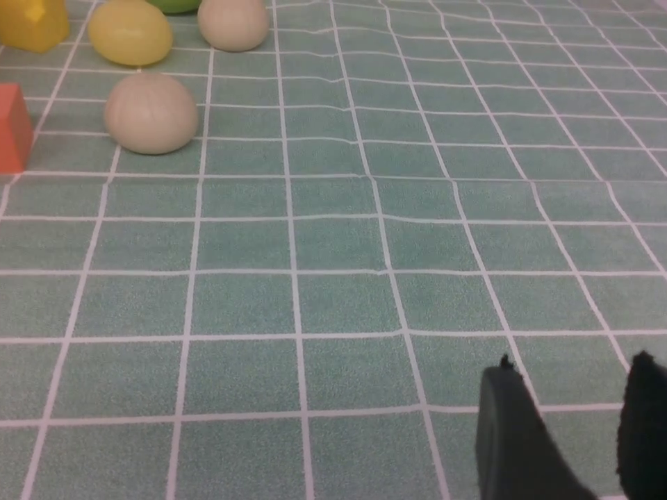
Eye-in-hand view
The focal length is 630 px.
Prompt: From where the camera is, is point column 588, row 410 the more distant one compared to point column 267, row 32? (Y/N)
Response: N

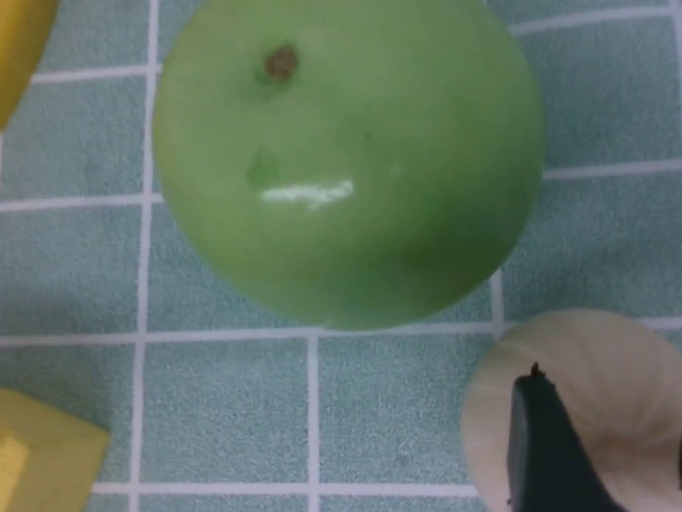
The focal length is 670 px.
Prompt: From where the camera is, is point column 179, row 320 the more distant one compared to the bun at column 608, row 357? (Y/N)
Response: Y

